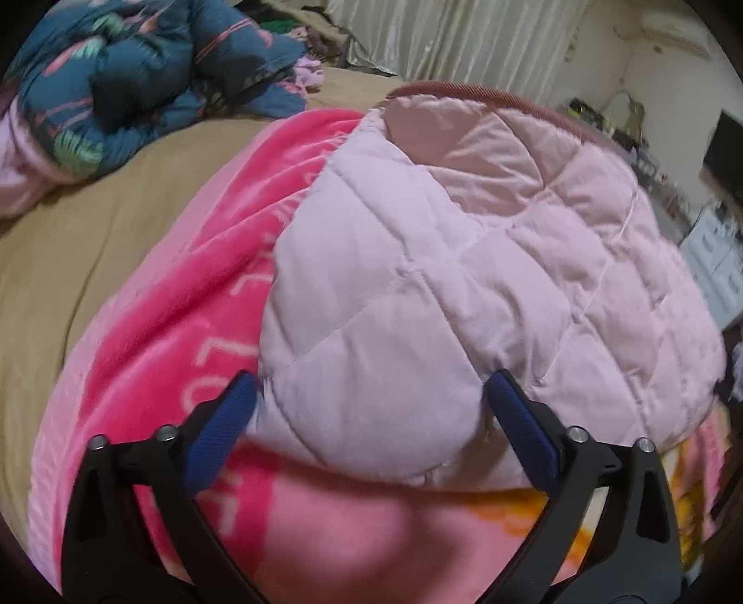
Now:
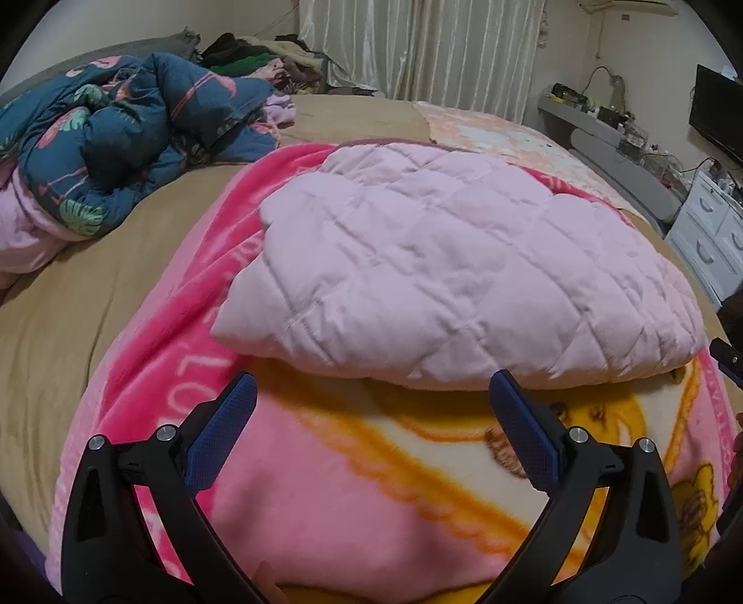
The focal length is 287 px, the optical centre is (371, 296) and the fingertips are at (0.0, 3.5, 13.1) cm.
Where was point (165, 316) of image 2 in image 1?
[180, 280]
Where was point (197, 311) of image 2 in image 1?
[224, 279]
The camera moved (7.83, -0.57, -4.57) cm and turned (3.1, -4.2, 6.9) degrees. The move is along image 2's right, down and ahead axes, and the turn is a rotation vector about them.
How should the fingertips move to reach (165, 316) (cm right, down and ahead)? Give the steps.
In image 1: (180, 280)
Lens distortion: too large to triangulate
Estimated depth ≈ 23.0 cm
Right of the camera ≈ -20.3 cm
Down from the camera ≈ 2.0 cm
From the fingertips = (right, down, depth) - fingertips = (-20.3, 2.0, 23.0) - (0.0, 3.5, 13.1) = (-20.3, -1.5, 9.9) cm
Would the fingertips close on that exact spot? no
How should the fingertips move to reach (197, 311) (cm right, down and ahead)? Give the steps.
In image 1: (224, 279)
Lens distortion: too large to triangulate
Estimated depth ≈ 25.1 cm
Right of the camera ≈ -17.5 cm
Down from the camera ≈ 1.6 cm
From the fingertips = (right, down, depth) - fingertips = (-17.5, 1.6, 25.1) - (0.0, 3.5, 13.1) = (-17.5, -1.9, 12.0) cm
Would the fingertips close on that exact spot? no
